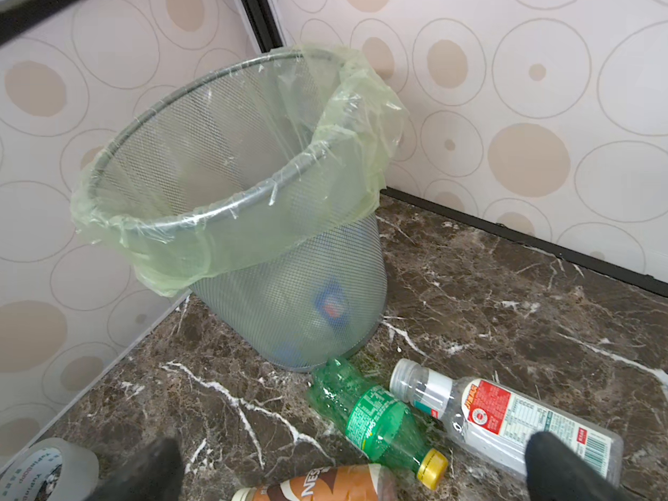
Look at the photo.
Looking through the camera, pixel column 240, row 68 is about 16.9 in away.
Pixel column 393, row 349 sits 17.9 in from the camera.
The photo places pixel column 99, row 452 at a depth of 19.0 in.
